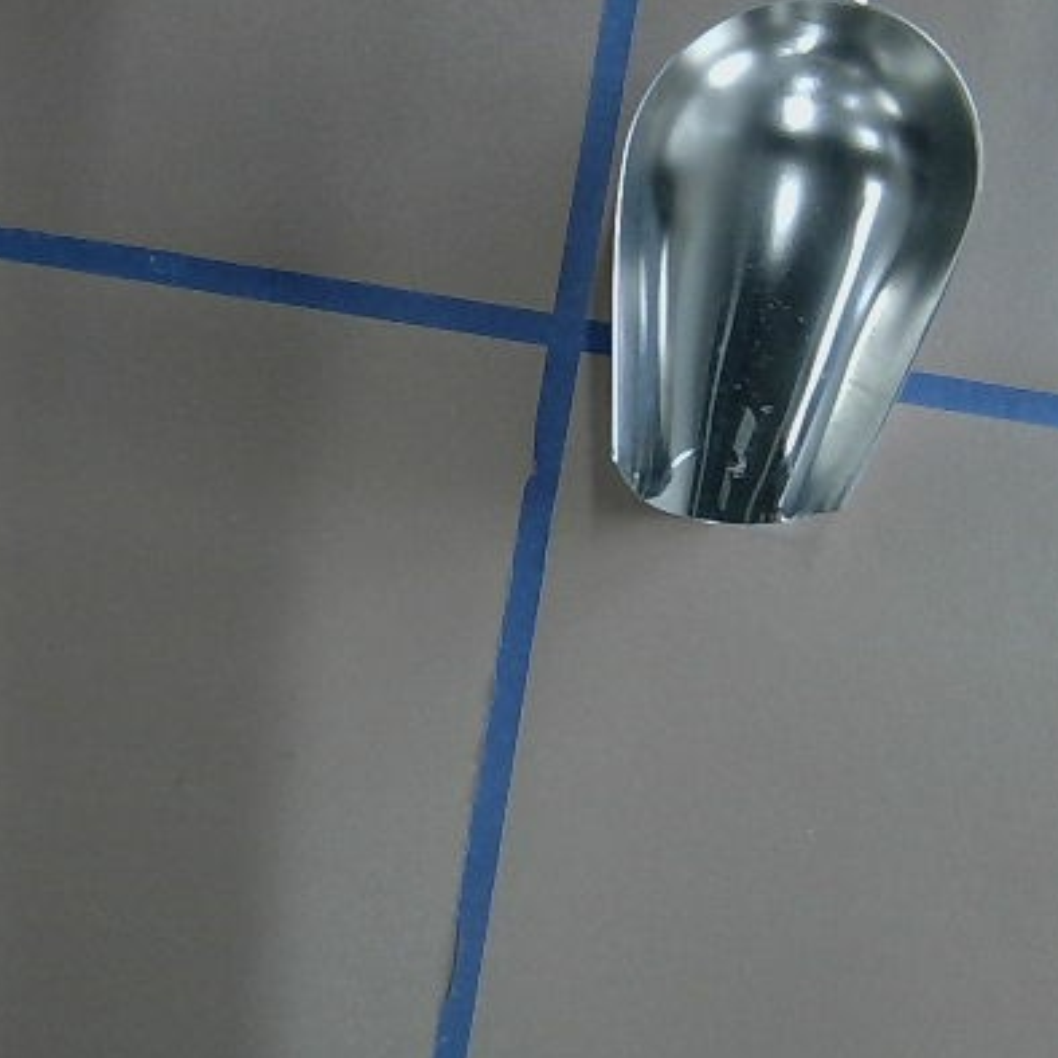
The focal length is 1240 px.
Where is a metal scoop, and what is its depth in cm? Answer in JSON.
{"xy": [801, 149], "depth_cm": 33.2}
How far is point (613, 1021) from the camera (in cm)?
37.3
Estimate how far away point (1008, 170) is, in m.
0.38
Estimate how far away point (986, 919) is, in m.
0.38
